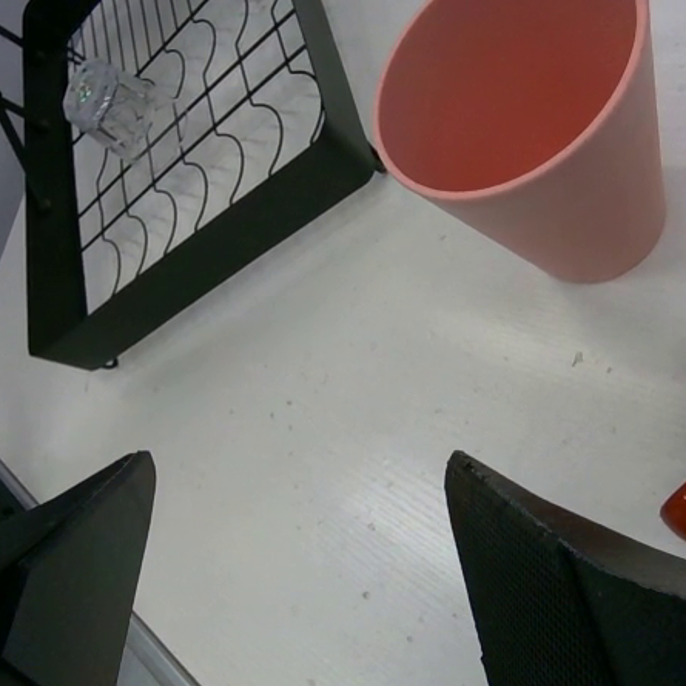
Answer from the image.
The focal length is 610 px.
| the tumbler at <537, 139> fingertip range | 7.7 inches |
